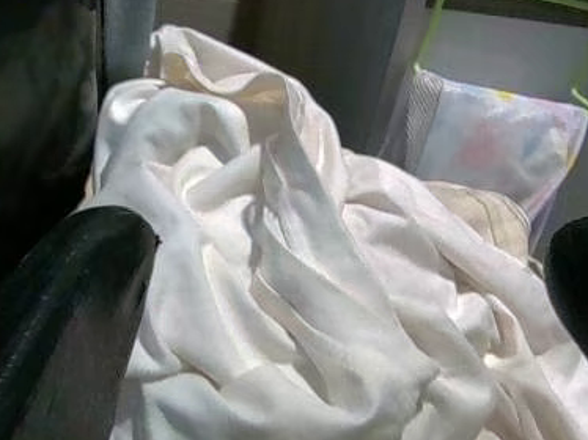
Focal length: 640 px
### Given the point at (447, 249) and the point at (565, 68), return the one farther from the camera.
The point at (565, 68)

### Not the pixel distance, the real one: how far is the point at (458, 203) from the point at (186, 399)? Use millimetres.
Approx. 234mm

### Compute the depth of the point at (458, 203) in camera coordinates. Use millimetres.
Approx. 394mm

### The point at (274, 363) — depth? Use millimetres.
Approx. 230mm

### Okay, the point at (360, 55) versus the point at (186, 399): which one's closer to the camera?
The point at (186, 399)

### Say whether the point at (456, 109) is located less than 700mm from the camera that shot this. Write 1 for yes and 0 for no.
1

